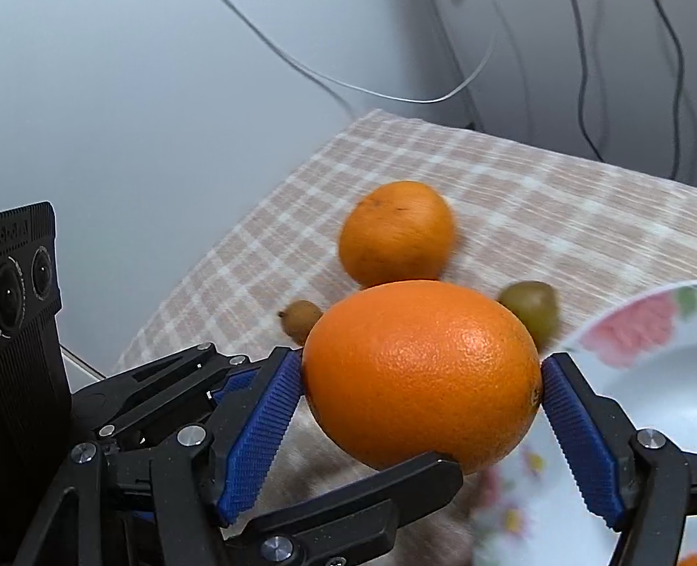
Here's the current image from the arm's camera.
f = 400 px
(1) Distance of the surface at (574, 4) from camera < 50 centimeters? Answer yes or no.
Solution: yes
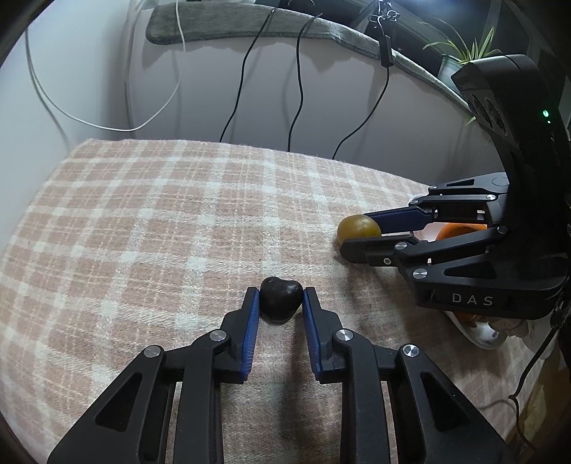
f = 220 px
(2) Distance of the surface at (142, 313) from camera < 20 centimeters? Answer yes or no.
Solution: yes
